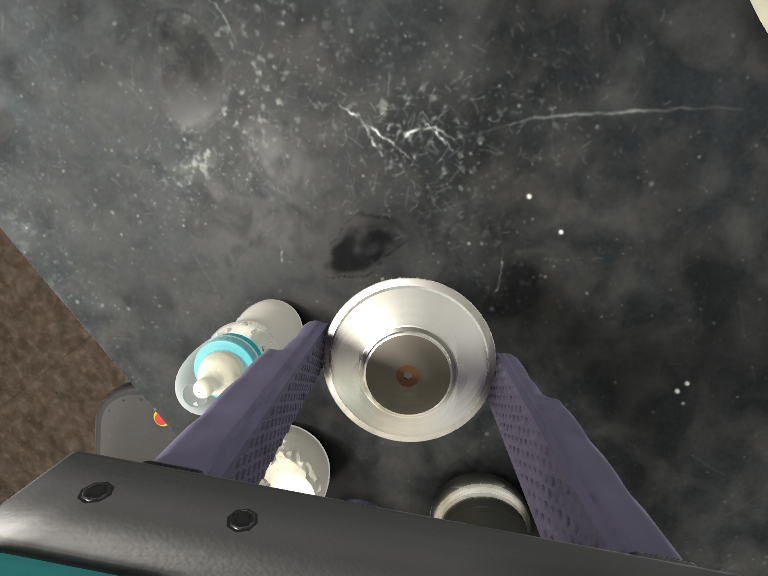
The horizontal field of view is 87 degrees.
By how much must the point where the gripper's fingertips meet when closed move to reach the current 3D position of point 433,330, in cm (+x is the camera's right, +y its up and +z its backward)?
(1.0, 1.7, 2.4)

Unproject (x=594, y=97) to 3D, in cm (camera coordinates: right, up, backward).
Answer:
(16.8, 15.2, -32.5)

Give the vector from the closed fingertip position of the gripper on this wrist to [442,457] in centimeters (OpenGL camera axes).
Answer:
(4.5, -12.8, -18.9)

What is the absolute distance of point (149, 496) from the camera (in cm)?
6.6

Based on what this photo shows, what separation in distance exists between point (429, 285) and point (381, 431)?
7.7 centimetres

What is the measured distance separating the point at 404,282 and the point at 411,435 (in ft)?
0.25

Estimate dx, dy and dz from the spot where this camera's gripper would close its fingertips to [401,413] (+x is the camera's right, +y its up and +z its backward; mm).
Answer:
(-4, -21, 19)

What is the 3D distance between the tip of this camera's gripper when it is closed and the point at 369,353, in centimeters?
3.0

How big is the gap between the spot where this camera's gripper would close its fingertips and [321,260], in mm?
184

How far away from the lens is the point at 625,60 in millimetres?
319

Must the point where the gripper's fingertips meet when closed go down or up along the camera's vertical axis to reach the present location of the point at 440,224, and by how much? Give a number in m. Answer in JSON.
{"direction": "up", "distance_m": 0.091}

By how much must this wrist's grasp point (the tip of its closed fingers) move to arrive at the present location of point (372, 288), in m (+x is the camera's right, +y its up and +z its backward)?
(-0.017, 0.036, 0.014)

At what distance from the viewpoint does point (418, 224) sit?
0.35m

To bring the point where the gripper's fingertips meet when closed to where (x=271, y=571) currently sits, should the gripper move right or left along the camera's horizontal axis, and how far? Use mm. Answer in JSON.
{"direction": "left", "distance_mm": 28}

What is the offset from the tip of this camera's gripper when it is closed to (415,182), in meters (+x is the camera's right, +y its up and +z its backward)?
(0.015, 0.126, -0.142)

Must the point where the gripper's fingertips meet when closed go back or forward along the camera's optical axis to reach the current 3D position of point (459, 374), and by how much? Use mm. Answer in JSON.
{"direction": "back", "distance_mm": 20}

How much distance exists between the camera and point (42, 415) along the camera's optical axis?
1.41 meters

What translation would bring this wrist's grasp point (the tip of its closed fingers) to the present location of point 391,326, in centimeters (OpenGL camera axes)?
(-0.9, 1.9, 2.3)

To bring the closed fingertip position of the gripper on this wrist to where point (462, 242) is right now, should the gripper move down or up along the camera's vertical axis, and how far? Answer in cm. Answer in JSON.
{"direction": "up", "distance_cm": 7.6}

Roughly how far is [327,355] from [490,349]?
0.256 feet
